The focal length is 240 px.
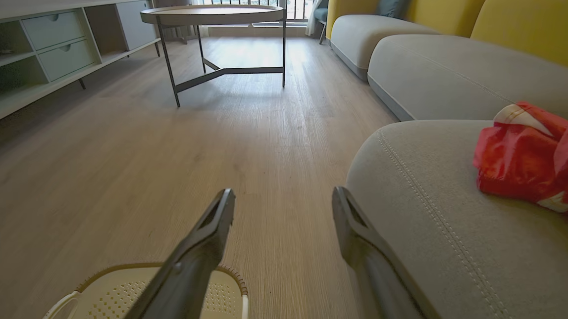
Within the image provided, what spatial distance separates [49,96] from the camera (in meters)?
1.524

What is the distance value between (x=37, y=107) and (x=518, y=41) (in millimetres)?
2565

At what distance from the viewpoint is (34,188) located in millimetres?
824

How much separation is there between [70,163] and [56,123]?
0.469m

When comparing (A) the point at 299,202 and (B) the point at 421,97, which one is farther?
(B) the point at 421,97

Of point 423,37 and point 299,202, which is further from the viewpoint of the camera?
point 423,37

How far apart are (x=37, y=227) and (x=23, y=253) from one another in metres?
0.093

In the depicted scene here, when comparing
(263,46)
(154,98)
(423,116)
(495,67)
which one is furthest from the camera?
(263,46)

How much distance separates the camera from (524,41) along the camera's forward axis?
103.2 cm

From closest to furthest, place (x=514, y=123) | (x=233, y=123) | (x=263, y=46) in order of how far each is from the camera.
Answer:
1. (x=514, y=123)
2. (x=233, y=123)
3. (x=263, y=46)

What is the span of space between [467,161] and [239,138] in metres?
0.871

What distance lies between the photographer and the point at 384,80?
124.6cm

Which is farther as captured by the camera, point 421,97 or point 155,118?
point 155,118

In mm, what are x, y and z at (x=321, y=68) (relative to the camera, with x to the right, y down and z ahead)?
(300, -722, 1928)

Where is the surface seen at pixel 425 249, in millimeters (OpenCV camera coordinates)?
(164, 104, 285)

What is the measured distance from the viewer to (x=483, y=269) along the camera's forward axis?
22.6 centimetres

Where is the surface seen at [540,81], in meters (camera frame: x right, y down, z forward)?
(0.691, -0.210, 0.631)

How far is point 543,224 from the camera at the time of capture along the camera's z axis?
0.768 ft

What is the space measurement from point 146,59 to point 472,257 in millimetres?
2663

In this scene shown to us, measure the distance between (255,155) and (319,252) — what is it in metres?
0.475

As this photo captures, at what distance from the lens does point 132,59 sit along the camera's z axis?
87.40 inches

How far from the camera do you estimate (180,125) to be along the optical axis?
1177mm

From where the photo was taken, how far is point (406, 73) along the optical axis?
3.455ft
